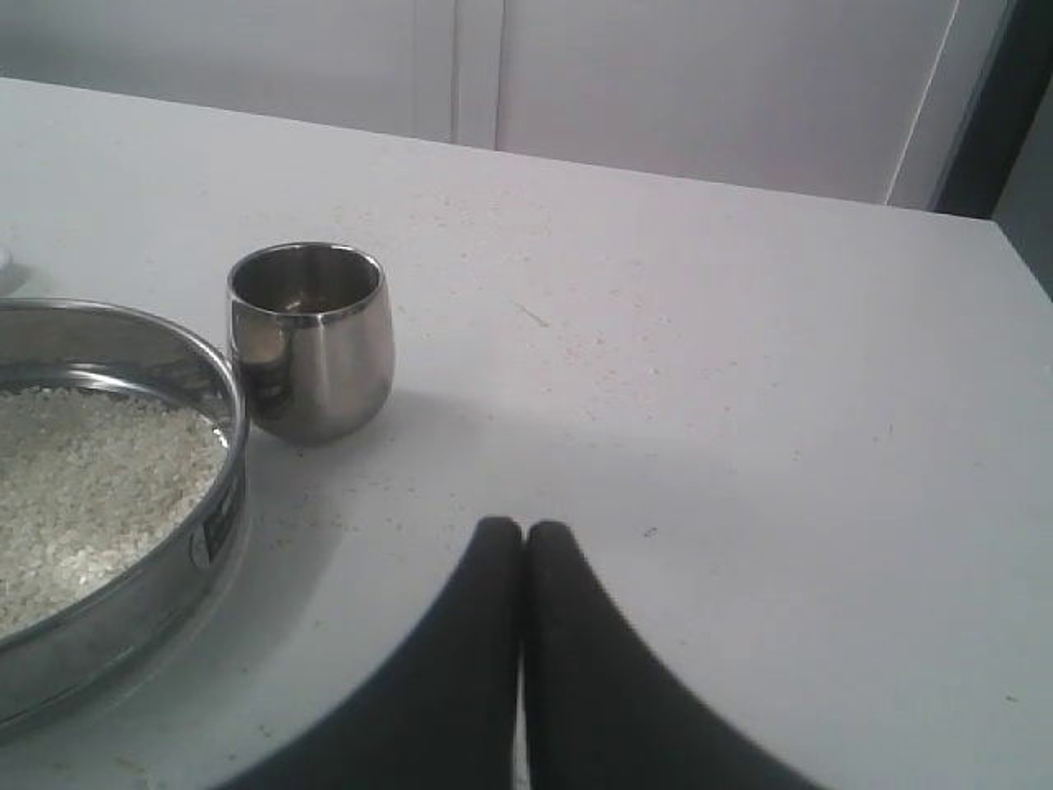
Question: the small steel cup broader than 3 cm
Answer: yes

